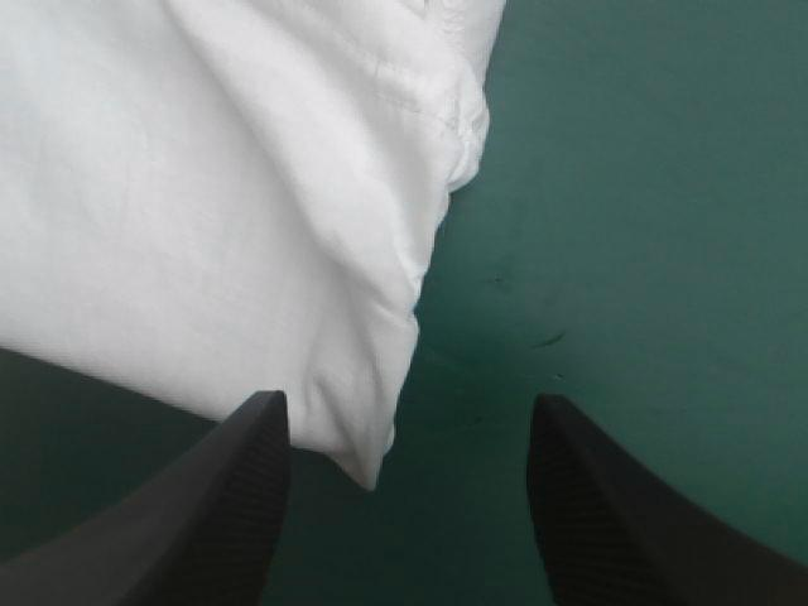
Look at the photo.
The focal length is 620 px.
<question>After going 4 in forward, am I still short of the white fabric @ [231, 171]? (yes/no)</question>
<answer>No.</answer>
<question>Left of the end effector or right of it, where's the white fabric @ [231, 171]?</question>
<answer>Left.</answer>
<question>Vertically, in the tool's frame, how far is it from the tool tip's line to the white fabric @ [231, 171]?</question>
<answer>1.5 in up.</answer>
